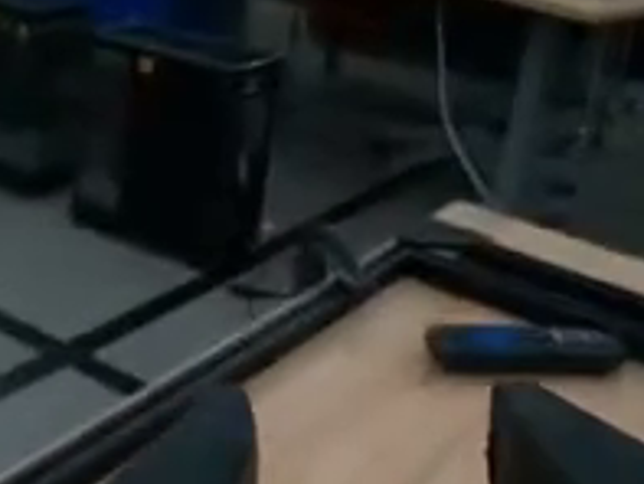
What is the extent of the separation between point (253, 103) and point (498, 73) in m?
1.007

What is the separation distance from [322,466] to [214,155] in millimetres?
2078

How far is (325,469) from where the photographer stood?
0.589 m

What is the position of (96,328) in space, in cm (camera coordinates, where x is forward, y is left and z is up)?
(236.6, 51.3, -19.6)

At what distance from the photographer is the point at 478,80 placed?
3376 millimetres

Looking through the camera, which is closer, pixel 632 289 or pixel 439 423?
pixel 439 423

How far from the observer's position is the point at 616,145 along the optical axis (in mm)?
3989

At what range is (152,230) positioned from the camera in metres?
2.768

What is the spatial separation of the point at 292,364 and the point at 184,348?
1687 millimetres

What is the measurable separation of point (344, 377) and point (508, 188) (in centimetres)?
252.4

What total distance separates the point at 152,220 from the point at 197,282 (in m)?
0.236

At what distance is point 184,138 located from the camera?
2.640 m

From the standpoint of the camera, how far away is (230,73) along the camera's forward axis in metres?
2.533

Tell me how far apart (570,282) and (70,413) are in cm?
144.6

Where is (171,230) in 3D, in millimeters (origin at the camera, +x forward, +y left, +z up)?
(2745, 397, 30)

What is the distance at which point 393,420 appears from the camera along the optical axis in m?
0.644

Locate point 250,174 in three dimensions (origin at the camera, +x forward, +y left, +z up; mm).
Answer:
(2657, 186, 168)

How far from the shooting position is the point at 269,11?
4.093 meters

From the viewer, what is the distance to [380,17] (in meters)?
3.583
